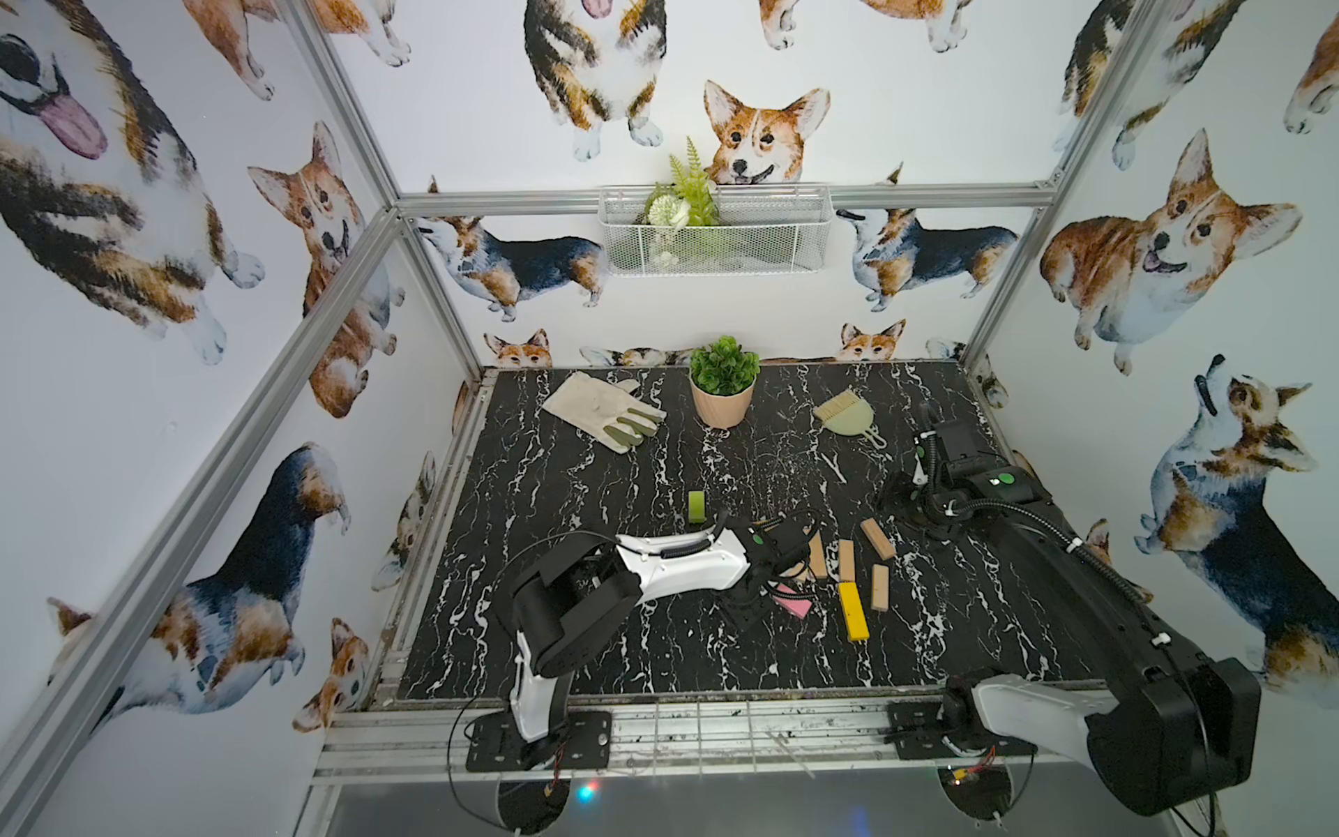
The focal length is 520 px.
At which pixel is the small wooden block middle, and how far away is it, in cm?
(846, 549), 93.5 cm
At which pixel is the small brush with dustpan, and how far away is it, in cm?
(847, 413), 114.2 cm
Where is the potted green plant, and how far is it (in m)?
(722, 376), 1.036 m
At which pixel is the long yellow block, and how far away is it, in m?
(856, 624), 0.852 m
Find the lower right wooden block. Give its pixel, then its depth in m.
(881, 573), 0.908 m
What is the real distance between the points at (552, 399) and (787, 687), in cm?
74.5
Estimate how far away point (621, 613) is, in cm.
47.5
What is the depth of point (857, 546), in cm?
94.2
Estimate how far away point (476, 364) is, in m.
1.247
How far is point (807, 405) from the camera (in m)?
1.170
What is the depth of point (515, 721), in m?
0.640
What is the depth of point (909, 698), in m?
0.796
